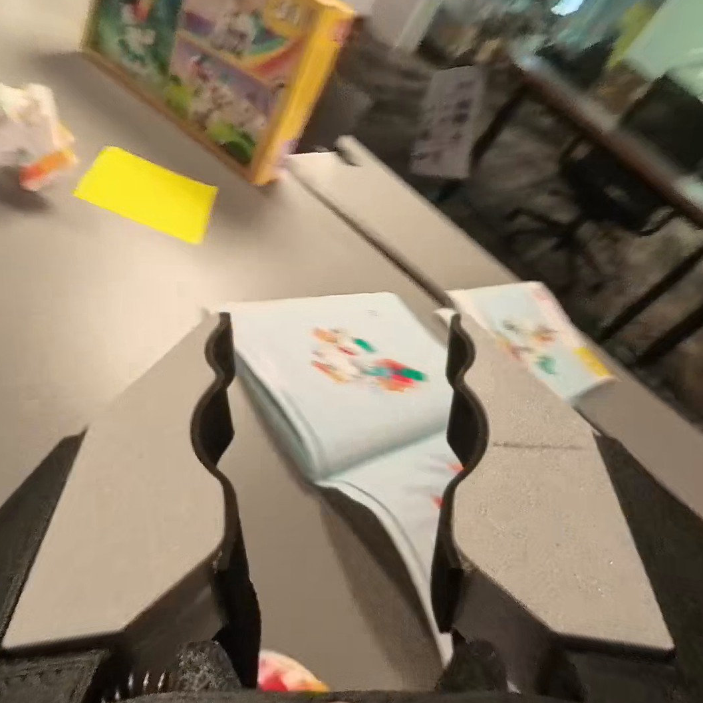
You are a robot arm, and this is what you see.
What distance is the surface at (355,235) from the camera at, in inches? about 19.0 in
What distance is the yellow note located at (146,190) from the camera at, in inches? about 14.6 in
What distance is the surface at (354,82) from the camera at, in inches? about 142.2 in
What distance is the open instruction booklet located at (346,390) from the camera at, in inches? about 12.5 in
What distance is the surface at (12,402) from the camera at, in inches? about 8.6 in
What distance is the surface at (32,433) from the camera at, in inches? about 8.4 in
